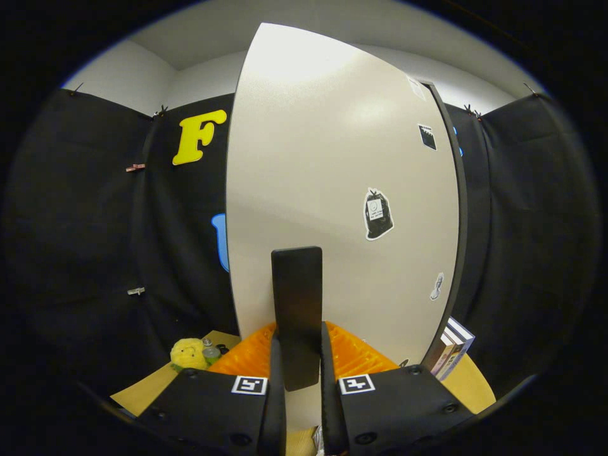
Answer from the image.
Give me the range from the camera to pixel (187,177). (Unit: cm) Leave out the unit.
76.6

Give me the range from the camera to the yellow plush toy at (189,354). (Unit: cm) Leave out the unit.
45.8

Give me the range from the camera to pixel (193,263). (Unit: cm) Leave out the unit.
76.5

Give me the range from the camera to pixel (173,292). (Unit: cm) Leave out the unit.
76.0

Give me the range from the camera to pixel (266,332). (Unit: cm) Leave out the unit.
11.9

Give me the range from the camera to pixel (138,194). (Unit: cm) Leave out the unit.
74.3

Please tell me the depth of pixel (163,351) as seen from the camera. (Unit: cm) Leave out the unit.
66.0

